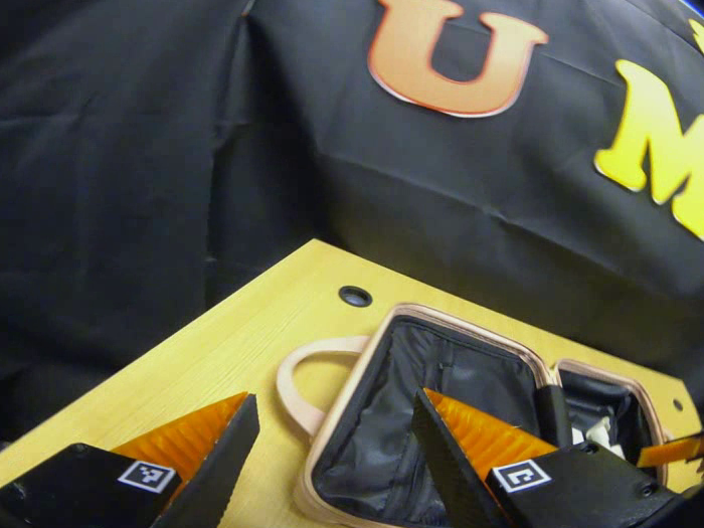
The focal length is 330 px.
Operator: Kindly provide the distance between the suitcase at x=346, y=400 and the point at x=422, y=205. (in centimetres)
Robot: about 37.7 cm
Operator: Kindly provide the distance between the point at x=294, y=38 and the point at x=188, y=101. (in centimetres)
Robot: about 21.6 cm
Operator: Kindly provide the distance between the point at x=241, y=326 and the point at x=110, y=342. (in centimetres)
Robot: about 42.9 cm
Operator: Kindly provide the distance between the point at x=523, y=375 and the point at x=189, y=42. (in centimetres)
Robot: about 72.6 cm
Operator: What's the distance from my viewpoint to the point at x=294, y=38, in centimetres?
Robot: about 40.9 cm
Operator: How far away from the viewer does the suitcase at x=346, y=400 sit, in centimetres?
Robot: about 21.3 cm
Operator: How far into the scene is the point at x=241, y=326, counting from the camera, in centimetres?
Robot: about 30.8 cm
